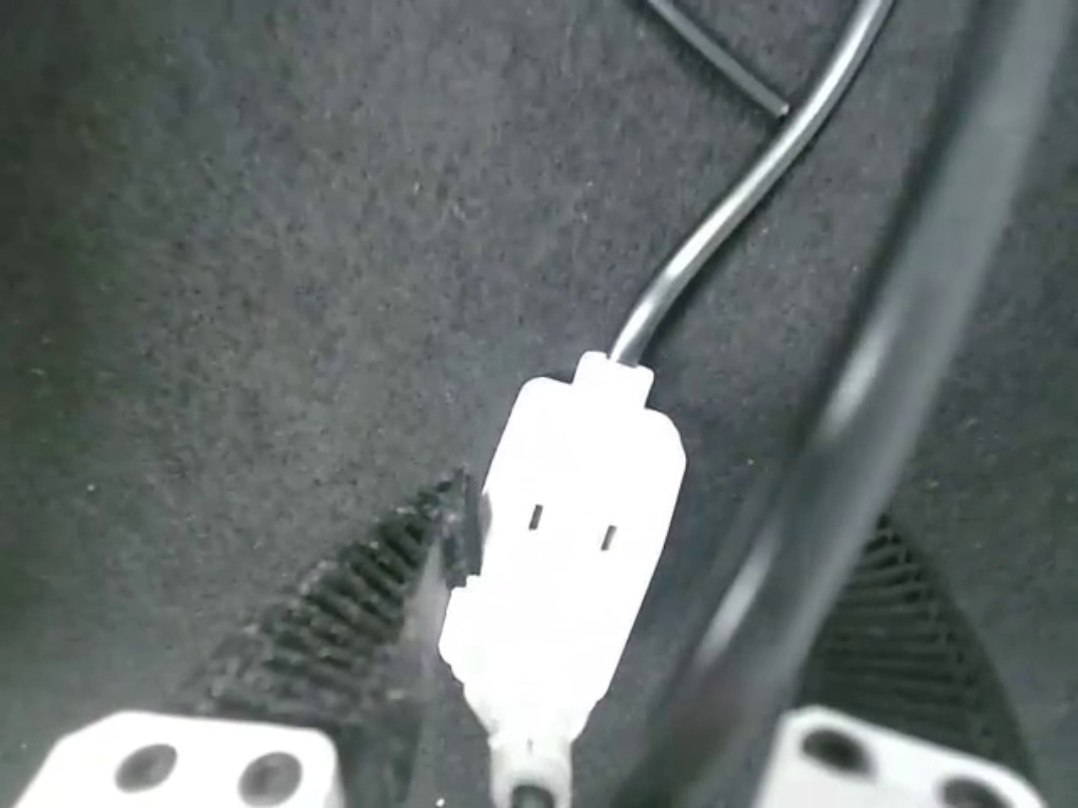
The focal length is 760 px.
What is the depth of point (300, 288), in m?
0.130
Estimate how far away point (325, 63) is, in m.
0.119
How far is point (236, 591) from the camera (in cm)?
14.9
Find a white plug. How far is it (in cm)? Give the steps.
Pixel: (585, 472)
Endpoints: (483, 560), (640, 607)
Size in pixels = √((640 − 483)² + (607 − 560)²) = 164 px
Actual size ≈ 2.6 cm
Depth = focal length × actual size ÷ size in pixels = 760 × 2.6 ÷ 164 = 12.0 cm
